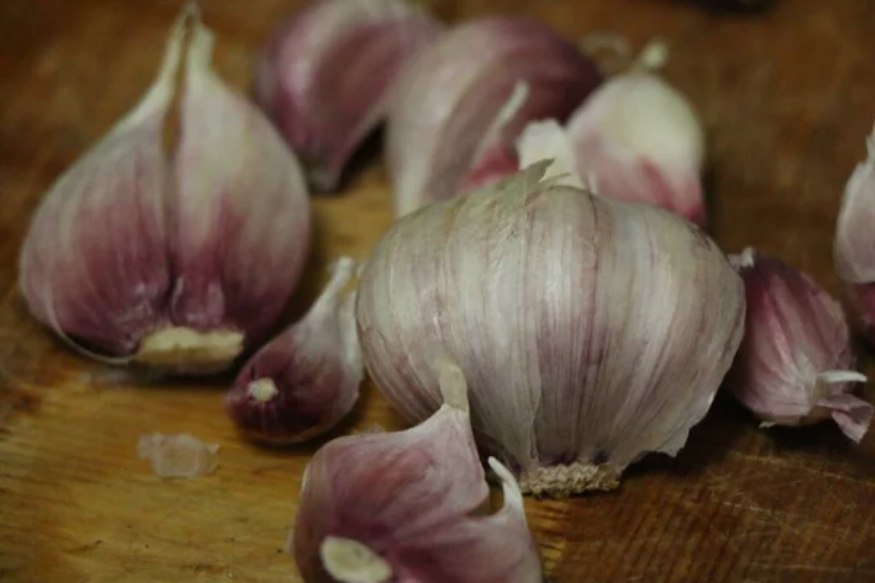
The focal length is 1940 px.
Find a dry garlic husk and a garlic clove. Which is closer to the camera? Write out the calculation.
Dry garlic husk: pixel (554, 325), depth: about 24.3 cm
Garlic clove: pixel (229, 222), depth: about 27.6 cm
Depths: 24.3 < 27.6
Answer: dry garlic husk
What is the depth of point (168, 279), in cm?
26.9
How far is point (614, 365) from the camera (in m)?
0.244
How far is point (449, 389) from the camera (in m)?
0.242
